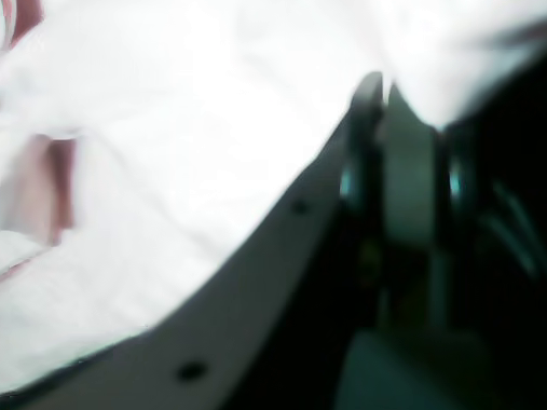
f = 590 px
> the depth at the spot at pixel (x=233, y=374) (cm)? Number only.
6.2
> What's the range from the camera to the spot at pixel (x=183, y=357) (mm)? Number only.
65
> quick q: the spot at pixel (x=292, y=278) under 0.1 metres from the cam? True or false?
True.
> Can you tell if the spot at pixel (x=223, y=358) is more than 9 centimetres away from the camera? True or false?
False.
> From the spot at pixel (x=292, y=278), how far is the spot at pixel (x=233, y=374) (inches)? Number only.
0.6
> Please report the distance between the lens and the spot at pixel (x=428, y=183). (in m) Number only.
0.090
